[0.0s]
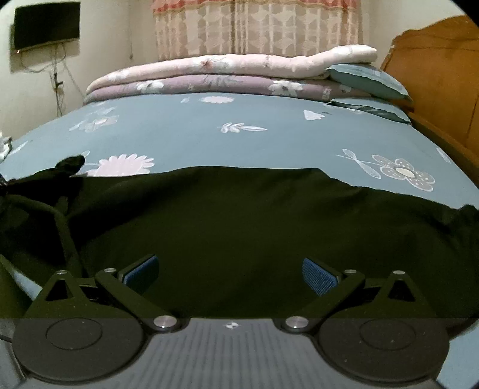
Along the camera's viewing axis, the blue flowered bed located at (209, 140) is 0.454 meters out.
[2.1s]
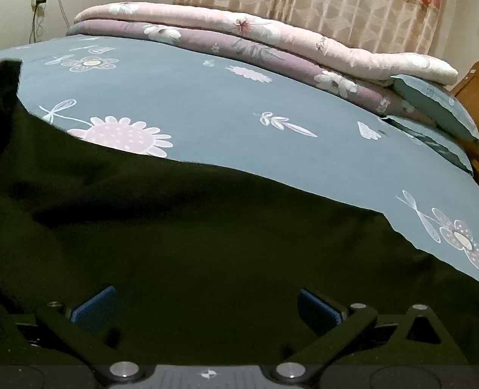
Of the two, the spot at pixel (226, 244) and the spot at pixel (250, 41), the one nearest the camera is the spot at pixel (226, 244).
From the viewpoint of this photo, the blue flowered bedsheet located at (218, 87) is 0.605 meters away.
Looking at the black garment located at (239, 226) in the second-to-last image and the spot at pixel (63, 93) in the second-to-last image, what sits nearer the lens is the black garment located at (239, 226) in the second-to-last image.
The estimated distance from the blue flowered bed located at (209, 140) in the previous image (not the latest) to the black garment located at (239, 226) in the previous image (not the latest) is 0.276 meters.
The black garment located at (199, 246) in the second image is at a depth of 0.214 meters.
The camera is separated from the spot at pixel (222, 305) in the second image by 0.179 meters.
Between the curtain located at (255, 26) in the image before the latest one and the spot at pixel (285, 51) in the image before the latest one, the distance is 0.418 meters.
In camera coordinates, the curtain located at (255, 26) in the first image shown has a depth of 1.762 meters.
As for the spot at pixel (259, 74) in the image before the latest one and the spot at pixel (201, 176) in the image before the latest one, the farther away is the spot at pixel (259, 74) in the image before the latest one.
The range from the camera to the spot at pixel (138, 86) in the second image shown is 0.514 meters.
